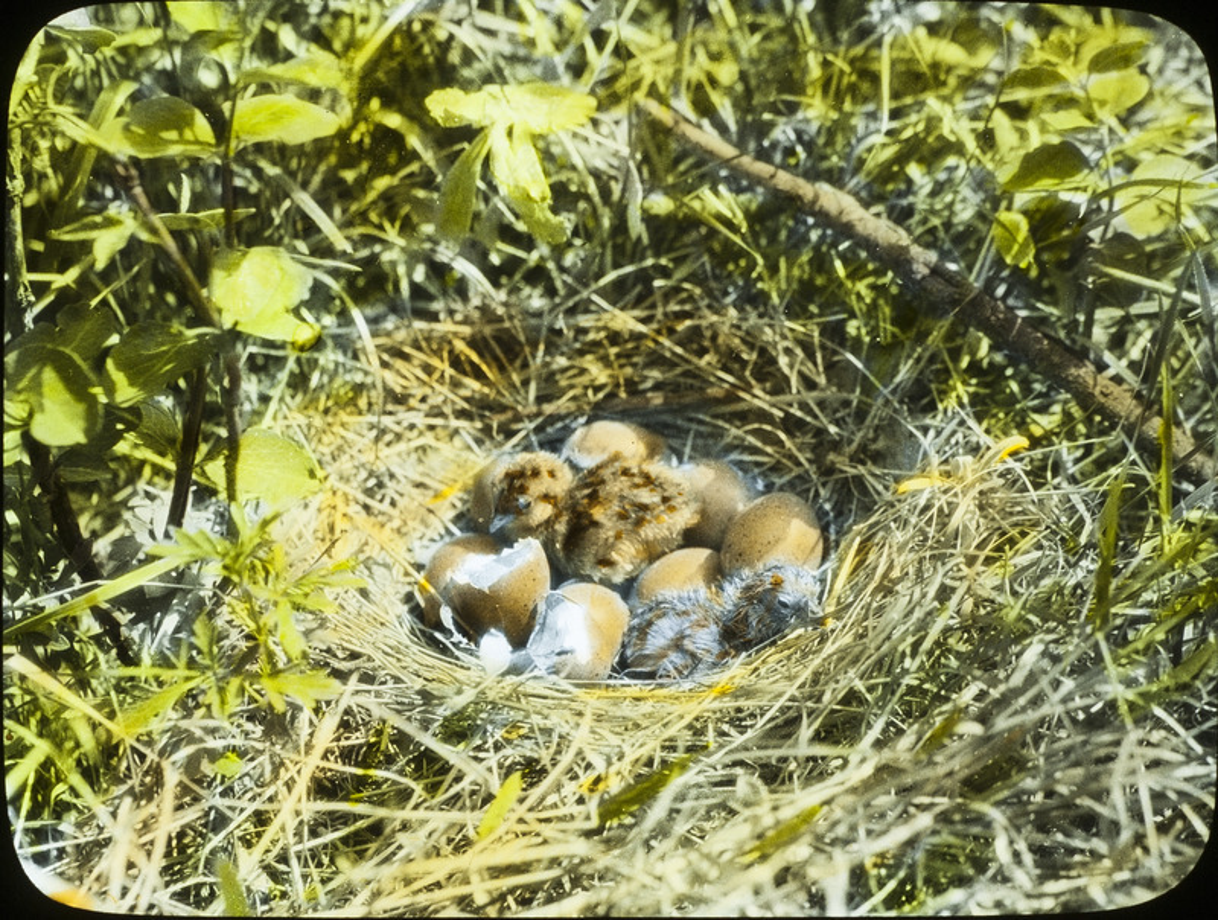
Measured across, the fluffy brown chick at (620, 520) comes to 4.5 centimetres.
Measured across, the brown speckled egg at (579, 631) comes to 3.4 centimetres.
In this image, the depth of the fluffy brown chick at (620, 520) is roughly 58.1 centimetres.
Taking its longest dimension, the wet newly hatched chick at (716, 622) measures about 8.0 centimetres.
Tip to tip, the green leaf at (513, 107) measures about 6.4 centimetres.
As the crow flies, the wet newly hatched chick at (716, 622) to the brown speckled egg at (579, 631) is 5.3 centimetres.
